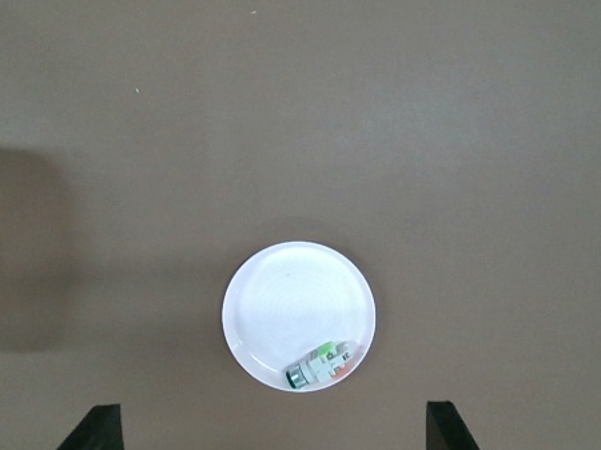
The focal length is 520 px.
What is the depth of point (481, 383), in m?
0.637
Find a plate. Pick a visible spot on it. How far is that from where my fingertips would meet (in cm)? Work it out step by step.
Where the fingertips would meet: pixel (274, 413), depth ≈ 16.4 cm
Plate: pixel (298, 297), depth ≈ 63.3 cm
Ahead = object depth − fingertip depth = 63.3 − 16.4 = 46.9 cm
Right of the fingertips ≈ -0.2 cm
Down from the fingertips ≈ 2.8 cm
Distance = √(ahead² + right² + down²) = √(46.9² + (-0.2)² + 2.8²) = 47.0 cm
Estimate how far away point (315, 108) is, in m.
0.618
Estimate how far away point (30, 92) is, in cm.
62.7
